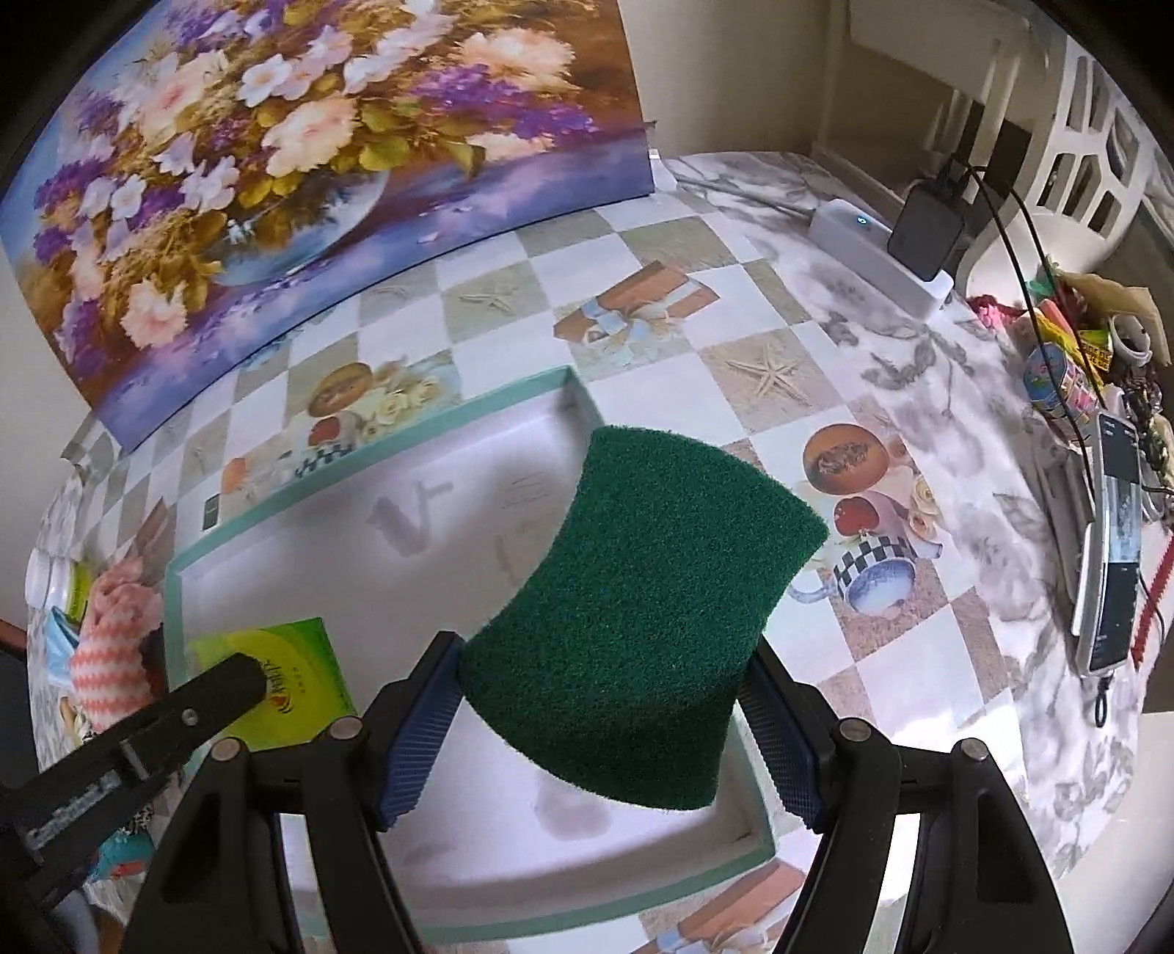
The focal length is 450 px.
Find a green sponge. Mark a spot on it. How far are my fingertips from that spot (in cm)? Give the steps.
Where the fingertips would meet: pixel (598, 640), depth ≈ 12.9 cm
Green sponge: pixel (613, 664), depth ≈ 10.2 cm
Forward = object depth − fingertip depth = 10.2 − 12.9 = -2.7 cm
Right of the fingertips ≈ 0.3 cm
Down from the fingertips ≈ -0.2 cm
Total distance = √(forward² + right² + down²) = √((-2.7)² + 0.3² + (-0.2)²) = 2.7 cm
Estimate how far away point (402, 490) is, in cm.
22.1
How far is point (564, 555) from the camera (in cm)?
11.4
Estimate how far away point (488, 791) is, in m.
0.167
